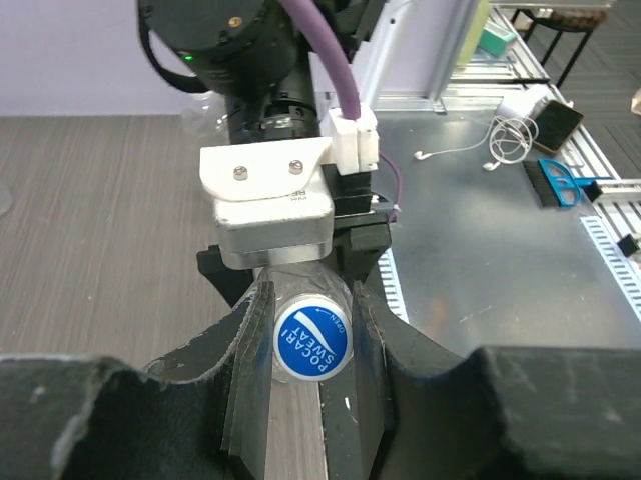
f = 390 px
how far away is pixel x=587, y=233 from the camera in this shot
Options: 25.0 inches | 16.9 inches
25.0 inches
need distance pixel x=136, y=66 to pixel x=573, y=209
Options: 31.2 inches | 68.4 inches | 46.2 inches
31.2 inches
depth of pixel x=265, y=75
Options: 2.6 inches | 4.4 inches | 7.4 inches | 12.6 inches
7.4 inches
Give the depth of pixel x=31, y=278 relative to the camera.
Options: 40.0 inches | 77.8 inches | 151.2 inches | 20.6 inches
20.6 inches
